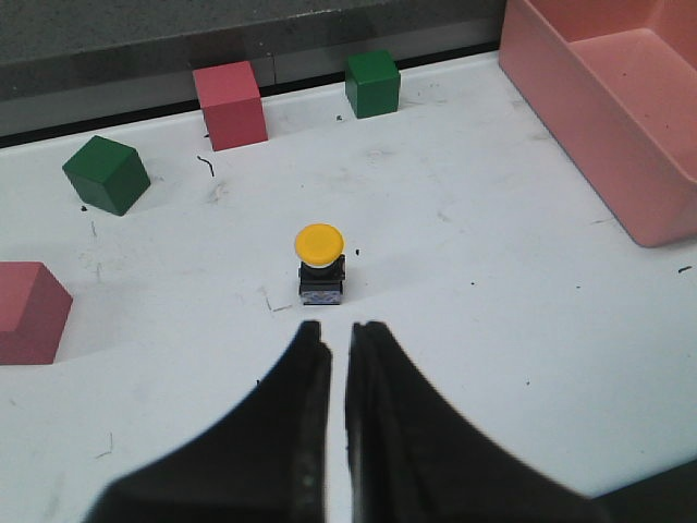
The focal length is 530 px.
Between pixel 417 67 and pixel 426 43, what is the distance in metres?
0.031

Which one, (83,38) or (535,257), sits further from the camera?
(83,38)

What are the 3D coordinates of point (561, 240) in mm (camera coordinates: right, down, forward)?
(197, 3, 499)

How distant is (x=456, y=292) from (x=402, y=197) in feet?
0.382

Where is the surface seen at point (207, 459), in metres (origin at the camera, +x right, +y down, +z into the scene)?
(-0.017, 0.026, 0.064)

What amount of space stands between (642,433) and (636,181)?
209mm

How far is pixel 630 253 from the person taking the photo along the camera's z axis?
490mm

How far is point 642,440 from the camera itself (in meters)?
0.392

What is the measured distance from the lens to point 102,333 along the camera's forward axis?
442mm

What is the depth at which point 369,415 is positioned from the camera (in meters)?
0.091

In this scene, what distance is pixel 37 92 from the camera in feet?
1.753

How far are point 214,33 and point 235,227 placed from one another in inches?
7.79

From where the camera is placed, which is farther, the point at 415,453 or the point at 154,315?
the point at 154,315

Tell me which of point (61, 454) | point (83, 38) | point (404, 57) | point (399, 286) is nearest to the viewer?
point (61, 454)

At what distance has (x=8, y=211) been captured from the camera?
1.703 ft

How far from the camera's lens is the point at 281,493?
0.056m

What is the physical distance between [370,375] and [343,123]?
517 millimetres

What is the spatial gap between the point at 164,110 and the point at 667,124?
0.550m

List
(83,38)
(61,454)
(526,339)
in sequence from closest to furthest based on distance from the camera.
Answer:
(61,454), (526,339), (83,38)

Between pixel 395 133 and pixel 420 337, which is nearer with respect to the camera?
pixel 420 337

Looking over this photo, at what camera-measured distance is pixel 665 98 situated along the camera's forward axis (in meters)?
0.608

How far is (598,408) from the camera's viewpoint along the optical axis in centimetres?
40.7

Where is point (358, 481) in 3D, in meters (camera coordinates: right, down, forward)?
(0.002, 0.042, 0.093)
